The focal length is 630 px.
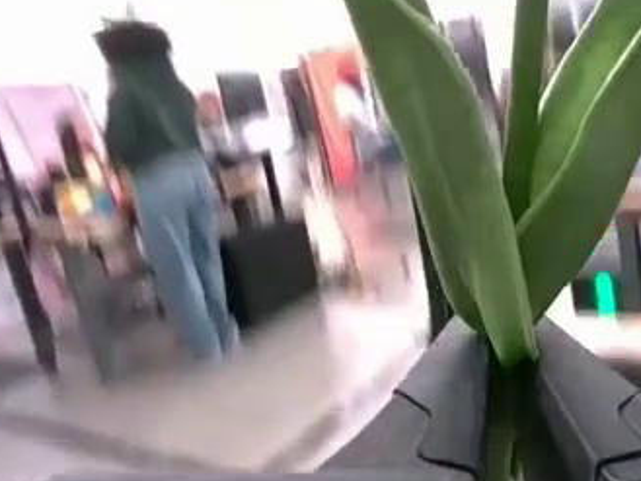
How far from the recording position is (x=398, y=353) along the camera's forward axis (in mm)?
2986

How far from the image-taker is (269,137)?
4.279 metres

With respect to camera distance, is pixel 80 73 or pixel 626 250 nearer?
pixel 626 250

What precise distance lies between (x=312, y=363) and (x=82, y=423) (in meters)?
1.064

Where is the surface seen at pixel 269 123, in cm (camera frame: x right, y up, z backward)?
(-31.0, 76.5, -426.2)

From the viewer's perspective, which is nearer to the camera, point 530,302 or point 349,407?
point 530,302

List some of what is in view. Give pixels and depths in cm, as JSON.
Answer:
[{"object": "green tulip stem", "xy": [528, 113], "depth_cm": 9.2}]

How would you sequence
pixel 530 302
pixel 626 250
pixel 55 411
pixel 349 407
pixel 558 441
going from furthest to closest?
pixel 55 411
pixel 349 407
pixel 626 250
pixel 530 302
pixel 558 441

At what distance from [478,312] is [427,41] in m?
0.038

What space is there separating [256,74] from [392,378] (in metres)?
2.337

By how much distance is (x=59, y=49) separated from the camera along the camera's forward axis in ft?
13.616

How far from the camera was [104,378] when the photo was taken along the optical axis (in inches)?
142.69

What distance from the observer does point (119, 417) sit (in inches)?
121.20

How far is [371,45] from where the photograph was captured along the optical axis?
0.247ft

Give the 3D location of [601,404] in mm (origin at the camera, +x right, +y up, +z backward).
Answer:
(32, -19, -67)

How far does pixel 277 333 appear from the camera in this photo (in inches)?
143.30

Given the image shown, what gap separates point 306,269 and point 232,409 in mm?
1308

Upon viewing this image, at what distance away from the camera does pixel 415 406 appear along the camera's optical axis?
0.070m
